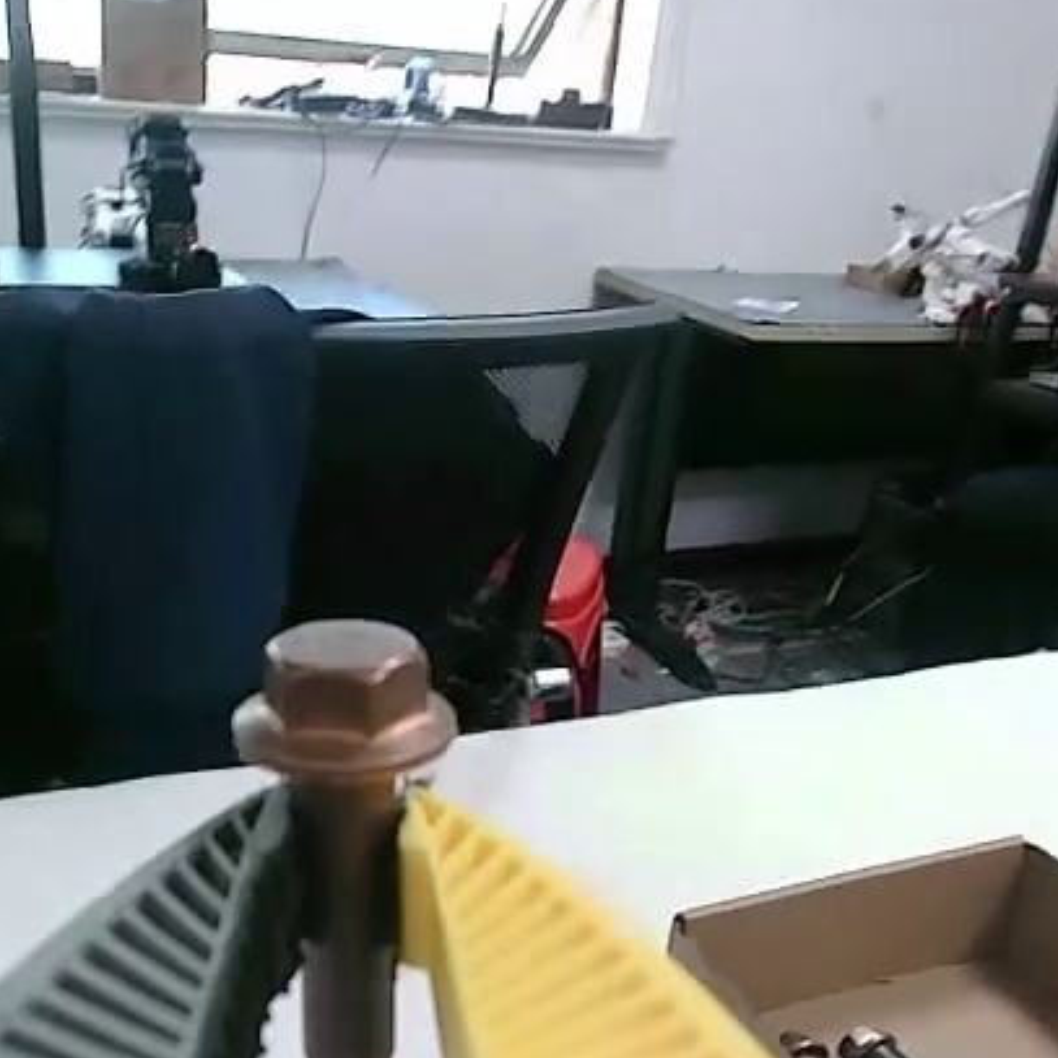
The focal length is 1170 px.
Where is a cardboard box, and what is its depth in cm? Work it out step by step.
Location: (154, 24)
Edge pixels: (102, 44), (206, 44)
Span in the image = 206 - 102 = 104 px
Actual span ~ 16.8 cm
Depth = focal length * actual span / span in the image = 1170 * 16.8 / 104 = 189.0 cm
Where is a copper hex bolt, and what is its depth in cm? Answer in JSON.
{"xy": [344, 718], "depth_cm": 11.7}
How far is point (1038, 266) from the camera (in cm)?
200.2
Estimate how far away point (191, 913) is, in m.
0.104
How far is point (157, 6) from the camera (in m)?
1.913
